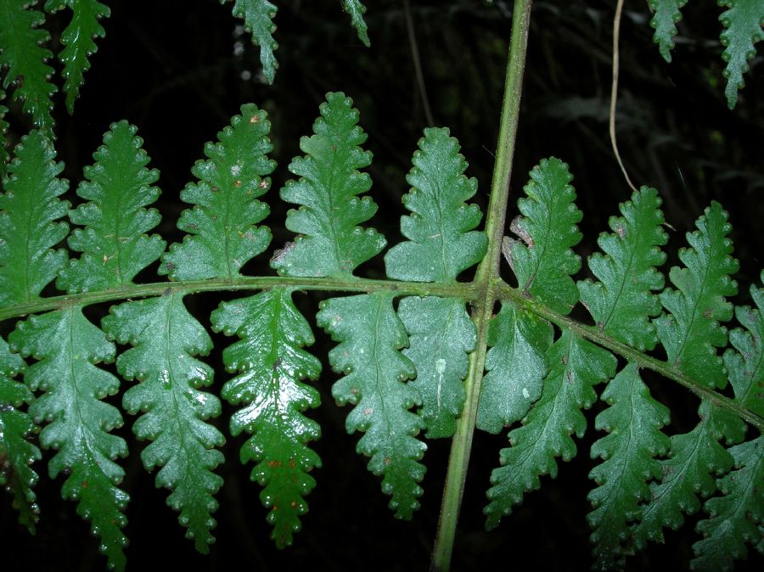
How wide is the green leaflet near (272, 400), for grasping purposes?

18 millimetres

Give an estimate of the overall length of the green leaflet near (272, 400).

48 millimetres

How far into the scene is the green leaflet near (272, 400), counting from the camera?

170 millimetres

